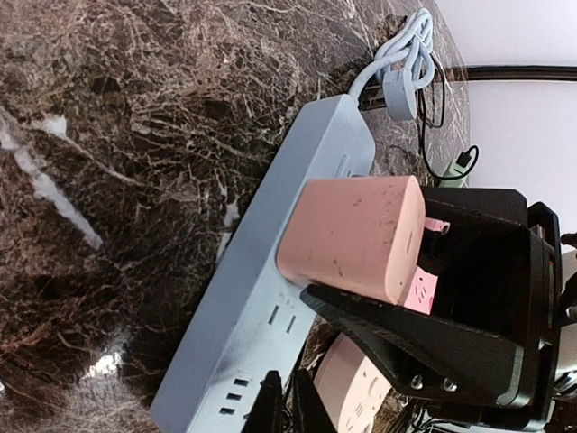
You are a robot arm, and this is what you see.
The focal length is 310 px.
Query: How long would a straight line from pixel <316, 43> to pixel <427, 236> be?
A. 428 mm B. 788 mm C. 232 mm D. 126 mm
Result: D.
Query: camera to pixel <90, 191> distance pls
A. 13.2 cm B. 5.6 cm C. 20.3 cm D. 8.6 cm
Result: D.
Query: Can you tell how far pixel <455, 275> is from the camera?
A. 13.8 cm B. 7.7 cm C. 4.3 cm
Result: A.
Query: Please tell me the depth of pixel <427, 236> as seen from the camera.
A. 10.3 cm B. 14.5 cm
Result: B.
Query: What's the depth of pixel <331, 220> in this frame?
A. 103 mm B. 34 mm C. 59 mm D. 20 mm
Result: A.
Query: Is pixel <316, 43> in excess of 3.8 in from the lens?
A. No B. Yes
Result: B.
